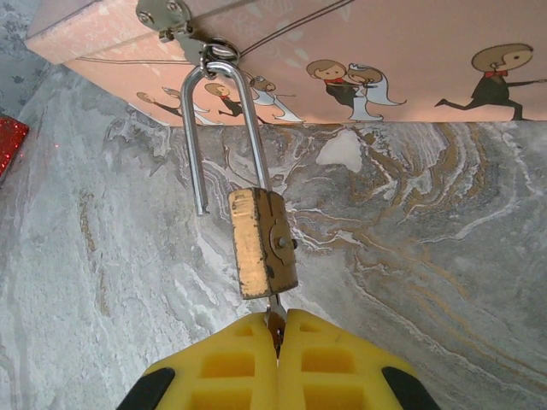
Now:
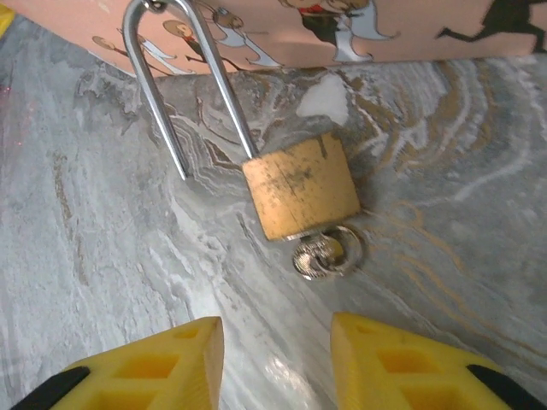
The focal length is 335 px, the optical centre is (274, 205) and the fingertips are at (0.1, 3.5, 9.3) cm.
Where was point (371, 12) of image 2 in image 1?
[384, 85]
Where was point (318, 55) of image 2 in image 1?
[336, 115]
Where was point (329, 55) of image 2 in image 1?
[346, 115]
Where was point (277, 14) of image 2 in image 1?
[305, 83]
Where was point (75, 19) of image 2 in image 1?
[127, 78]
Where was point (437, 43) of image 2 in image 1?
[436, 110]
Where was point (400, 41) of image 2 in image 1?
[406, 107]
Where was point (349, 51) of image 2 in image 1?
[363, 112]
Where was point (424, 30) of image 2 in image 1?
[426, 100]
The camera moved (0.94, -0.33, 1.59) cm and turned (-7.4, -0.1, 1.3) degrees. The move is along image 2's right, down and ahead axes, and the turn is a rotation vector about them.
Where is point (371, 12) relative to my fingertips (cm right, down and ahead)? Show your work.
Same point in image 1: (384, 85)
Lens distortion: small
Without the rotation = (384, 85) rotated by (7.4, 0.1, -1.3) degrees = (388, 31)
Disparity in y = 31 - 12 = 19 px
Pixels from centre = 31 - 205 = -174 px
Depth = (focal length * move down - pixels from centre * move ahead) / disparity = (335 * (-0.33) - (-174) * 1.59) / 19 = (-110.55 - (-276.66)) / 19 = 166.11 / 19 = 8.7 cm
Right of the camera = (x - centre x) * depth / focal length = (371 - 274) * 8.7 / 335 = 2.5 cm
Down from the camera = (y - centre y) * depth / focal length = (12 - 205) * 8.7 / 335 = -5.0 cm
From the fingertips = (right, down, depth) - fingertips = (2.5, -5.0, 8.7) - (0.1, 3.5, 9.3) = (2.4, -8.5, -0.6) cm
Between the fingers? no
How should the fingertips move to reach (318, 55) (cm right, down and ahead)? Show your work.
Same point in image 1: (336, 115)
Lens distortion: small
Without the rotation = (336, 115) rotated by (7.4, 0.1, -1.3) degrees = (337, 65)
Disparity in x = 337 - 318 = 19 px
Pixels from centre = 337 - 274 = 63 px
Depth = (focal length * move right - pixels from centre * move ahead) / disparity = (335 * 0.94 - 63 * 1.59) / 19 = (314.9 - 100.17) / 19 = 214.73 / 19 = 11.3 cm
Right of the camera = (x - centre x) * depth / focal length = (318 - 274) * 11.3 / 335 = 1.5 cm
Down from the camera = (y - centre y) * depth / focal length = (55 - 205) * 11.3 / 335 = -5.1 cm
From the fingertips = (right, down, depth) - fingertips = (1.5, -5.1, 11.3) - (0.1, 3.5, 9.3) = (1.4, -8.6, 2.0) cm
Between the fingers? no
